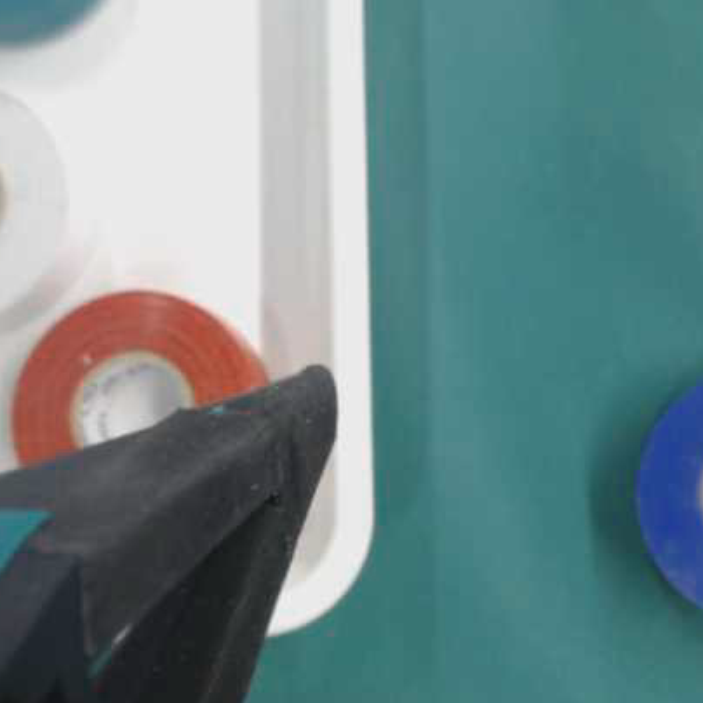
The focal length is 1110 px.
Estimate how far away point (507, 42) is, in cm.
35.5
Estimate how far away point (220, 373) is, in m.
0.326
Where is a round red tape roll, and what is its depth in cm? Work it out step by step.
Pixel: (120, 333)
Opposite edges: (14, 399), (225, 327)
Apparent size = √((225 − 14)² + (399 − 327)²) = 223 px
True size ≈ 6.6 cm
Distance from the camera = focal length × true size ÷ apparent size = 1110 × 6.6 ÷ 223 = 32.9 cm
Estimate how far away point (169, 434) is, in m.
0.123
